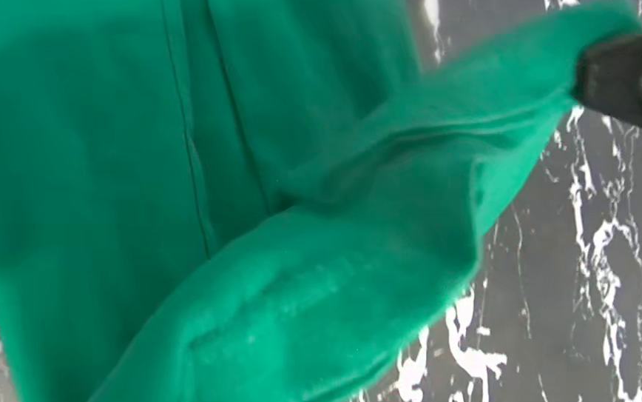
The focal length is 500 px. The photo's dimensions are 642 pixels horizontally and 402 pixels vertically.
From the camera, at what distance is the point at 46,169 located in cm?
14.8

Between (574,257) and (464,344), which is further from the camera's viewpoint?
(574,257)

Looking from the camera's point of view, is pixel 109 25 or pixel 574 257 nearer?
pixel 109 25

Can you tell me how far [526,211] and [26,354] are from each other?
11.06 inches

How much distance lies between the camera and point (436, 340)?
28.6cm

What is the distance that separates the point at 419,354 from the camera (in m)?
0.278

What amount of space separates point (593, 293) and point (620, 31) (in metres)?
0.264

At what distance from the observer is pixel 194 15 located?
180 mm

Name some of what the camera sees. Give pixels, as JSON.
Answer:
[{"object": "hem", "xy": [360, 218]}]

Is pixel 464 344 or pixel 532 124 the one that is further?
pixel 464 344

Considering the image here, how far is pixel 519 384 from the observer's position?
331 mm

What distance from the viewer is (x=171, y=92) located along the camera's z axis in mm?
173

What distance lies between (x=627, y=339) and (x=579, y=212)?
0.304ft

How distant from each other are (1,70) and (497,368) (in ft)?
0.951

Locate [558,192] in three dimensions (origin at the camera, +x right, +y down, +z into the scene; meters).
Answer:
(0.134, -0.007, 0.355)

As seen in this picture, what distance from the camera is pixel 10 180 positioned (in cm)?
14.2

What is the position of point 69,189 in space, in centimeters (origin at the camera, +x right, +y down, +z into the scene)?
(-8.4, -0.3, 15.2)

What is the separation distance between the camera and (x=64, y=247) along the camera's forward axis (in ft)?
0.493
